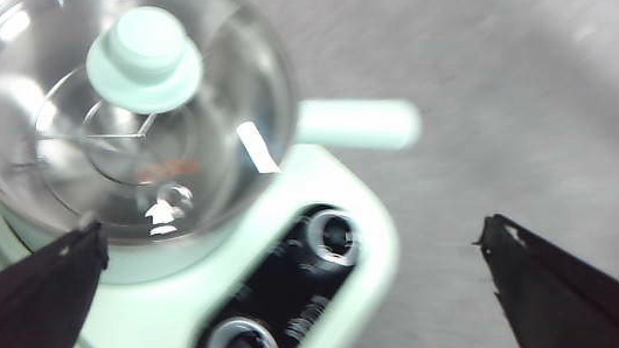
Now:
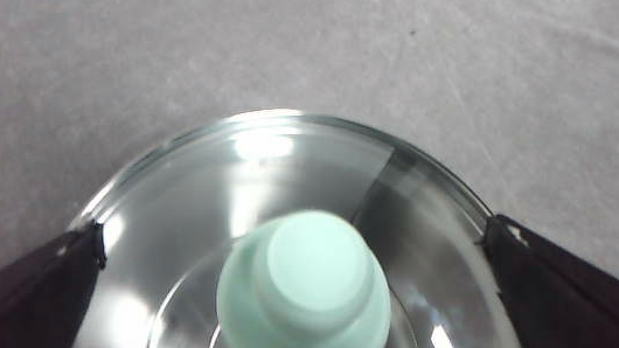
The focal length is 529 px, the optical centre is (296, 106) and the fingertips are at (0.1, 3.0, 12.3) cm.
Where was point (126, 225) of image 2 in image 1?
[23, 26]
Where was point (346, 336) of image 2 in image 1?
[170, 81]
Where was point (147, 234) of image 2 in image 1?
[36, 36]
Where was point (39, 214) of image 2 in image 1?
out of view
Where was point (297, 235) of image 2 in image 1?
[138, 18]
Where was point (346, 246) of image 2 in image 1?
[169, 25]
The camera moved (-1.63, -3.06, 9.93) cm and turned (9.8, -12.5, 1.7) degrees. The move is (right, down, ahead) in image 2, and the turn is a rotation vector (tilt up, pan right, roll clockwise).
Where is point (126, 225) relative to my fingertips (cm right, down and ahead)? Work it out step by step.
Match in image 1: (23, 26)
Lens distortion: small
With the camera's turn undone = (23, 26) rotated by (-9.8, 12.5, -1.7) degrees = (157, 126)
Shift in y = 126 - 225 = -99 px
Pixels from centre = 126 - 106 = 20 px
Depth = (focal length · move down - pixels from centre · move ahead) / shift = (529 · (-3.06) - 20 · 9.93) / (-99) = (-1618.74 - 198.6) / (-99) = -1817.34 / (-99) = 18.4 cm
Right of the camera = (x - centre x) · depth / focal length = (126 - 296) · 18.4 / 529 = -5.9 cm
Down from the camera = (y - centre y) · depth / focal length = (225 - 106) · 18.4 / 529 = 4.1 cm
From the fingertips = (right, down, depth) - fingertips = (-5.9, 4.1, 18.4) - (0.1, 3.0, 12.3) = (-6.0, 1.1, 6.1) cm
Between the fingers? no
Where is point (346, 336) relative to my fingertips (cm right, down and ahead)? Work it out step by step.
Match in image 1: (170, 81)
Lens distortion: small
With the camera's turn undone = (170, 81) rotated by (-9.8, 12.5, -1.7) degrees = (288, 174)
Shift in y = 174 - 336 = -162 px
Pixels from centre = 174 - 106 = 68 px
Depth = (focal length · move down - pixels from centre · move ahead) / shift = (529 · (-3.06) - 68 · 9.93) / (-162) = (-1618.74 - 675.24) / (-162) = -2293.98 / (-162) = 14.2 cm
Right of the camera = (x - centre x) · depth / focal length = (346 - 296) · 14.2 / 529 = 1.3 cm
Down from the camera = (y - centre y) · depth / focal length = (336 - 106) · 14.2 / 529 = 6.2 cm
From the fingertips = (right, down, depth) - fingertips = (1.3, 6.2, 14.2) - (0.1, 3.0, 12.3) = (1.2, 3.2, 1.9) cm
Between the fingers? no
